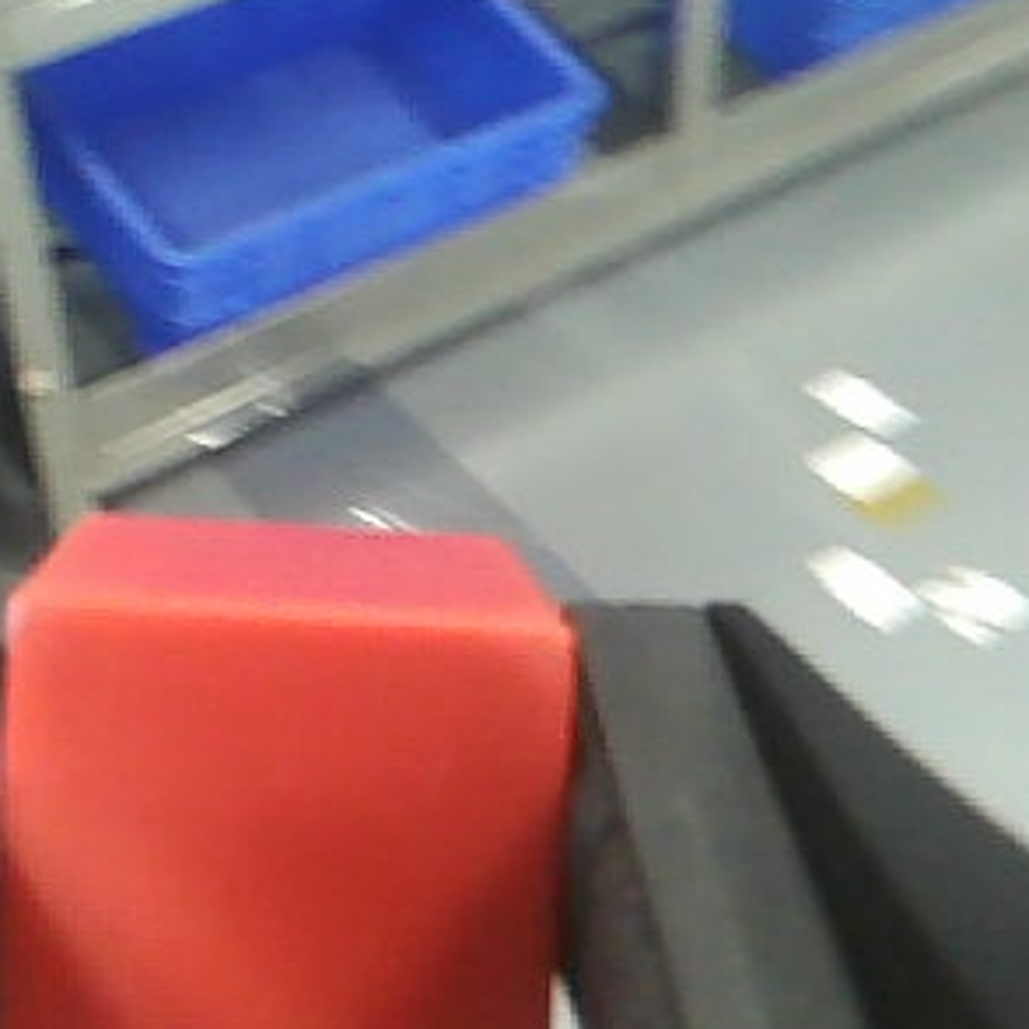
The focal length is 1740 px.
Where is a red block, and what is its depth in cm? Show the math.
Location: (288, 747)
Endpoints: (2, 836), (559, 850)
Size in the image = √((559 - 2)² + (850 - 836)²) = 557 px
Actual size ≈ 3.3 cm
Depth = focal length × actual size / size in the image = 1740 × 3.3 / 557 = 10.3 cm
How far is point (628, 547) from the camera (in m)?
1.388
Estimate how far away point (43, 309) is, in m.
1.260
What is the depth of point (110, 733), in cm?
10.1
